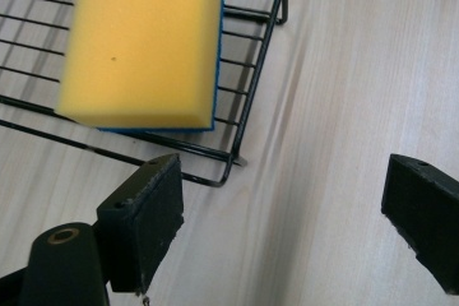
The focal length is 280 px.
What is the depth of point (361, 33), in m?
0.193
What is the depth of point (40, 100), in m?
0.207
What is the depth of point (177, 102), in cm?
12.3
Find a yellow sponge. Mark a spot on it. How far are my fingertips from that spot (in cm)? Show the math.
Where the fingertips would meet: at (282, 171), depth ~ 11.4 cm
Yellow sponge: at (139, 79), depth ~ 12.5 cm
Forward = object depth - fingertip depth = 12.5 - 11.4 = 1.1 cm
Right of the fingertips ~ -6.4 cm
Down from the fingertips ~ -4.1 cm
Total distance = sqrt(forward**2 + right**2 + down**2) = sqrt(1.1**2 + (-6.4)**2 + (-4.1)**2) = 7.7 cm
